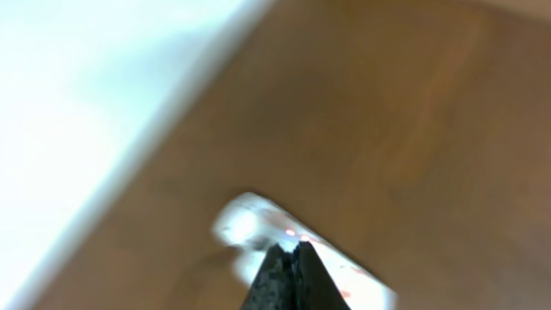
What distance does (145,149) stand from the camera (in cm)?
52.6

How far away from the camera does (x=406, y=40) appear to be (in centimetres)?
44.4

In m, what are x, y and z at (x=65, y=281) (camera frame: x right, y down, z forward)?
(-0.314, 0.189, 0.494)

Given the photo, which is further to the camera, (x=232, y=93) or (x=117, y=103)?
(x=232, y=93)

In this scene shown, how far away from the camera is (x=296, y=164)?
0.439m

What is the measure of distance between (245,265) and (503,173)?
0.307 metres

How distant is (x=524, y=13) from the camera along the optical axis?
1.321ft

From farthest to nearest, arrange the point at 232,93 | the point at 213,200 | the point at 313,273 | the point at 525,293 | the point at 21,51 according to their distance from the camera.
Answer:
the point at 232,93
the point at 213,200
the point at 21,51
the point at 525,293
the point at 313,273

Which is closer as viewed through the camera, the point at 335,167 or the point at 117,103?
the point at 335,167

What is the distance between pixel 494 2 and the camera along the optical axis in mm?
419

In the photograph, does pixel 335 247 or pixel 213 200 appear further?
pixel 213 200

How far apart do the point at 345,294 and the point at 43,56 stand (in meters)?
0.419

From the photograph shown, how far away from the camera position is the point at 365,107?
1.421ft

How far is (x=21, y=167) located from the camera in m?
0.407

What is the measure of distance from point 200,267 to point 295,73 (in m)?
0.300

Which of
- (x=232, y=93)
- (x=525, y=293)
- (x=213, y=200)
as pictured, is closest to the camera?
(x=525, y=293)

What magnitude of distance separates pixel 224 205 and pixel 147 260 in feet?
0.440

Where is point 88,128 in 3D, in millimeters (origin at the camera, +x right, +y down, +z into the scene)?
(-254, -36, 450)

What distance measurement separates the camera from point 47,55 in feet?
1.206

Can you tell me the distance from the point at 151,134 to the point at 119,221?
141mm

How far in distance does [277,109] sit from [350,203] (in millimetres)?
170

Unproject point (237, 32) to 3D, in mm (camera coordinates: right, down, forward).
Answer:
(-63, -203, 543)

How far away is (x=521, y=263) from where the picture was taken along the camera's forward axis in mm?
329
